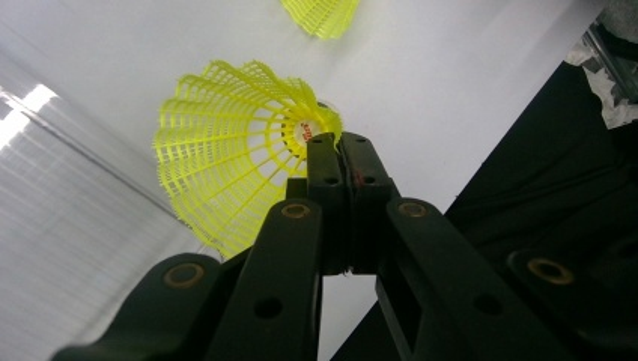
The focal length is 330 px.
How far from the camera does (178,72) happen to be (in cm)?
20.0

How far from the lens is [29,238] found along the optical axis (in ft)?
0.616

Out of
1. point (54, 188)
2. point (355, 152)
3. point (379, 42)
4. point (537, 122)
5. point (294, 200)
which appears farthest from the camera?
point (537, 122)

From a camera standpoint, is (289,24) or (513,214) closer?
(289,24)

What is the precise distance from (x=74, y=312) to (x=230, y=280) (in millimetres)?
194

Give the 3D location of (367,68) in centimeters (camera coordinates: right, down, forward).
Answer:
(3.6, -8.1, 23.5)

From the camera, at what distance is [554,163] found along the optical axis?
35.3 cm

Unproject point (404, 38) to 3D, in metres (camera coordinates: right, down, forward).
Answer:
(0.064, -0.105, 0.241)

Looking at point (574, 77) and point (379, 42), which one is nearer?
point (379, 42)

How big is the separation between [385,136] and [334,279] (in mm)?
114

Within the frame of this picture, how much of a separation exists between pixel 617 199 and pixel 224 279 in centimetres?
44.9

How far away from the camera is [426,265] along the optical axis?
0.201 ft

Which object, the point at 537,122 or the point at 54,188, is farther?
the point at 537,122

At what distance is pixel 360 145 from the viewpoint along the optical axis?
11.7cm

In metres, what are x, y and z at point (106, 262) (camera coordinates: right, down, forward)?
(-0.131, 0.051, 0.200)

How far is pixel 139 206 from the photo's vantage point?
7.96 inches

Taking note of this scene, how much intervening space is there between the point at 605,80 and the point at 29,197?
1480 mm

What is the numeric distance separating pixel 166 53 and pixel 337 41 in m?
0.112

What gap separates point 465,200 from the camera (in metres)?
0.360

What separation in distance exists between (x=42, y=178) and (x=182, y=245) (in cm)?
8.7

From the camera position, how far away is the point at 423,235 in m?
0.070

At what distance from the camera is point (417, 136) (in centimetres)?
25.3

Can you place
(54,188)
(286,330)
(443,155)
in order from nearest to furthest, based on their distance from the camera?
(286,330) < (54,188) < (443,155)
